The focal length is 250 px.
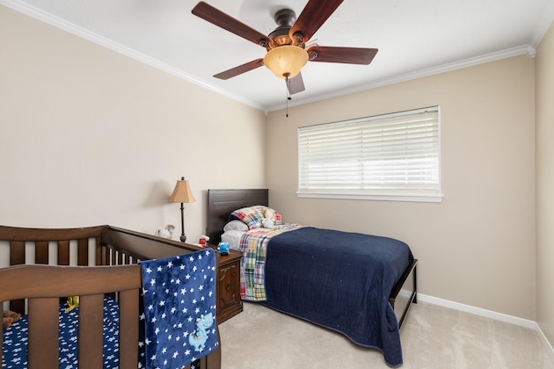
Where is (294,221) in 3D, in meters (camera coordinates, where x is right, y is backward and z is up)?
(0.25, -3.68, -0.55)

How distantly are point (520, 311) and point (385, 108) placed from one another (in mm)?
2314

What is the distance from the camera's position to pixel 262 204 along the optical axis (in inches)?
149

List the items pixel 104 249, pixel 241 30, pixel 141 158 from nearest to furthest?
pixel 241 30
pixel 104 249
pixel 141 158

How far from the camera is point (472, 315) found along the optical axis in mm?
2412

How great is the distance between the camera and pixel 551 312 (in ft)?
6.06

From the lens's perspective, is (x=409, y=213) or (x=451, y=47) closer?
(x=451, y=47)

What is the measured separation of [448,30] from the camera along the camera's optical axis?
77.8 inches

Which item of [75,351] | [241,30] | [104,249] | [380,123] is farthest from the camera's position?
[380,123]

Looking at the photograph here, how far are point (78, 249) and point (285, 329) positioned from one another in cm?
175

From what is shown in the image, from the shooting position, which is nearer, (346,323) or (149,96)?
(346,323)

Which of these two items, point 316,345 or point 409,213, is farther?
point 409,213

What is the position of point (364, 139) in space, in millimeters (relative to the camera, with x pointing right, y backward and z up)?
(1088, -3128, 563)

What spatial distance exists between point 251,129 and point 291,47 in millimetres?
2262

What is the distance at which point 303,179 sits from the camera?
3.67 m

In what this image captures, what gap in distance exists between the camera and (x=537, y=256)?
84.7 inches

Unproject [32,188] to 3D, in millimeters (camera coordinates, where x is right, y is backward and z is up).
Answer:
(-1703, -1744, -27)

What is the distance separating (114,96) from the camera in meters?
2.19

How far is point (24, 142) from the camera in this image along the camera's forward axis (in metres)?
1.71

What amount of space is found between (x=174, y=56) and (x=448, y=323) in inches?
139

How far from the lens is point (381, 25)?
6.28 ft

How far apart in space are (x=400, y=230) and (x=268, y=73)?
2.27 meters

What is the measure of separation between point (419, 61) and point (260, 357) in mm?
2965
